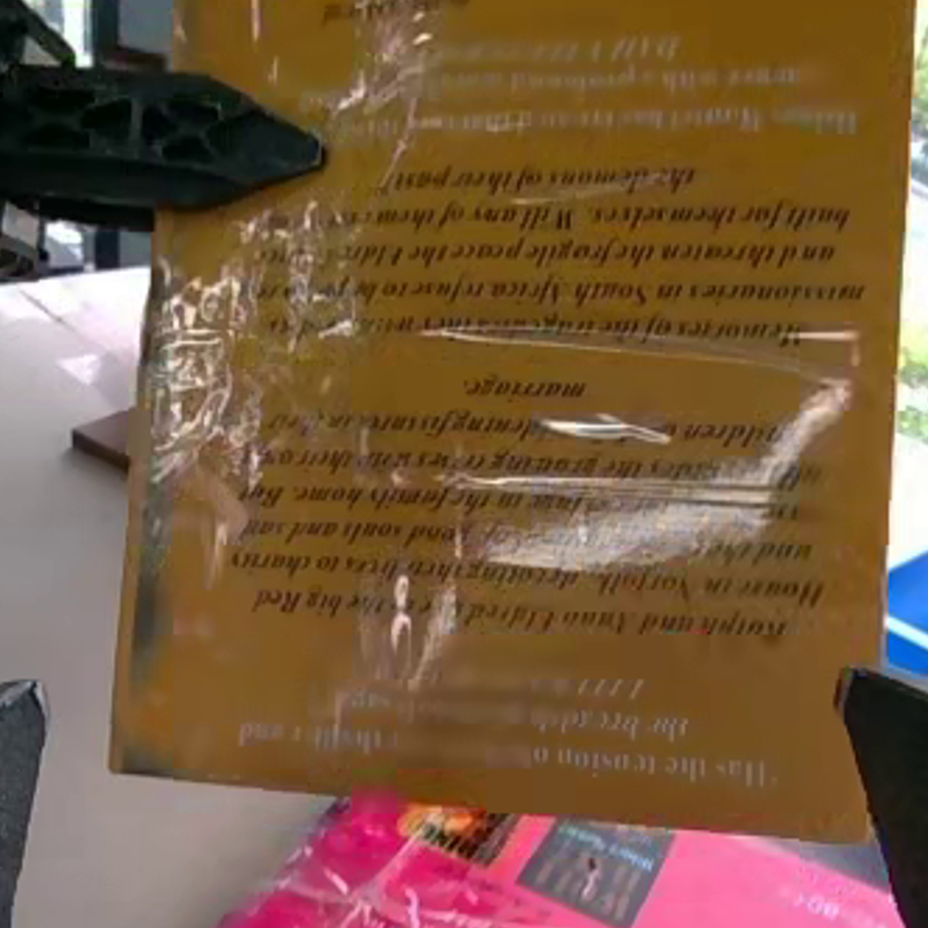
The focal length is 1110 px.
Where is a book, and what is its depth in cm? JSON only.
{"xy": [510, 484], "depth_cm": 20.2}
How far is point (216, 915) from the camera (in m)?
0.301
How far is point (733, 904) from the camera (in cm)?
28.0
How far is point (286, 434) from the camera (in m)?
0.212
